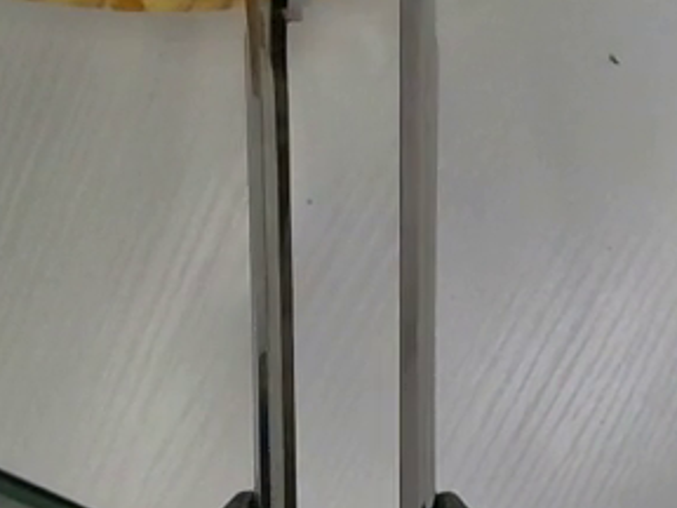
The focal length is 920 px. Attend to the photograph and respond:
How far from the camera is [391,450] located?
26.0cm

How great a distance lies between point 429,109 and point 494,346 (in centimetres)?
6.8

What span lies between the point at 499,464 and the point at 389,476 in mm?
32

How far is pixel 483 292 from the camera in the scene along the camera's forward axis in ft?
0.845

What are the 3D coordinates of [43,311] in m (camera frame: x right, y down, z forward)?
(-0.082, 0.016, 0.259)

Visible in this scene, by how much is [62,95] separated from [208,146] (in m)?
0.041

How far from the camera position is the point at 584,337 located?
25.8 centimetres

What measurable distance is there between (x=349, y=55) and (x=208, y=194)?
2.08 inches

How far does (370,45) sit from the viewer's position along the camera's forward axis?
0.834 feet

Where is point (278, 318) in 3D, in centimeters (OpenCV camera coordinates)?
(-1.7, 1.8, 25.8)

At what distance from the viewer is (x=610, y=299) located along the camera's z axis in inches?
10.13

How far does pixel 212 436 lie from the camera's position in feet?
0.853

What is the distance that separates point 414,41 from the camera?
25.2 cm

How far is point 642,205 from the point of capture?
0.256 metres

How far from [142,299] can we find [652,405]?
14.8 centimetres

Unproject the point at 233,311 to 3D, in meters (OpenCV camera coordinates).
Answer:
(-0.029, 0.016, 0.258)

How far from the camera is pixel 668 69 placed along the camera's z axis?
254 mm

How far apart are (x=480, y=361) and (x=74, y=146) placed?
126 millimetres
